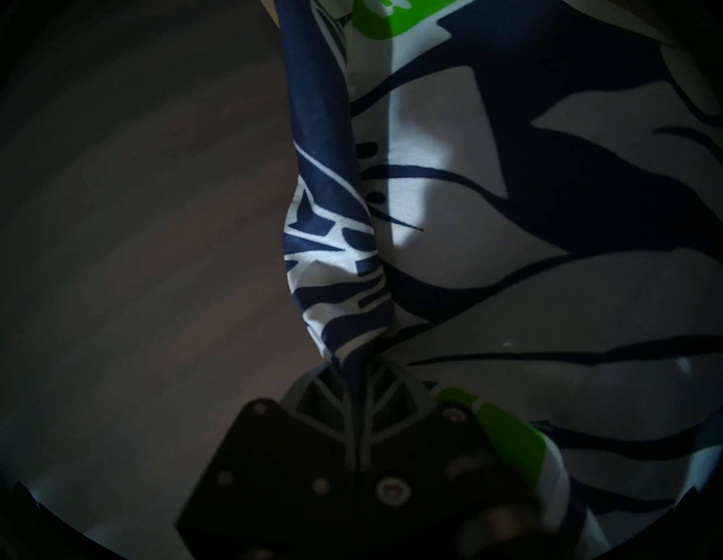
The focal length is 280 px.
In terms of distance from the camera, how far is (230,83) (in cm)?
64.0

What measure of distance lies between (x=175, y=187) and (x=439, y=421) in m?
0.76

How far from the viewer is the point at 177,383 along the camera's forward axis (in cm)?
65.3

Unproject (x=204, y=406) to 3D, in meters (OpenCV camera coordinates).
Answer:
(-0.413, 0.347, 0.688)

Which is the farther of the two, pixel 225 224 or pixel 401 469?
pixel 225 224

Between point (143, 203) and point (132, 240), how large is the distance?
0.301 ft

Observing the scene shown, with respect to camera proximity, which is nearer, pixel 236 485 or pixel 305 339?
pixel 236 485

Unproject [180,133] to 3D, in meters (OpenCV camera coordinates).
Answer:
(-0.431, -0.352, 0.604)

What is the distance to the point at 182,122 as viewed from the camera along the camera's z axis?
60.0cm

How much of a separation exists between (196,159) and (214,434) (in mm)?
736

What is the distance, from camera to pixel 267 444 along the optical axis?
2.46 inches

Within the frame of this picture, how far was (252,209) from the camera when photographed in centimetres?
71.0

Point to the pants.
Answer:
(507, 194)

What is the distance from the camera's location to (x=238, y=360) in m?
0.73

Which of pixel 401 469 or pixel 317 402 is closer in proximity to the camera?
pixel 401 469

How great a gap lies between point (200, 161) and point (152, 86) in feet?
0.75

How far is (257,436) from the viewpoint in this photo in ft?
0.21

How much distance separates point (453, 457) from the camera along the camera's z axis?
5.5cm
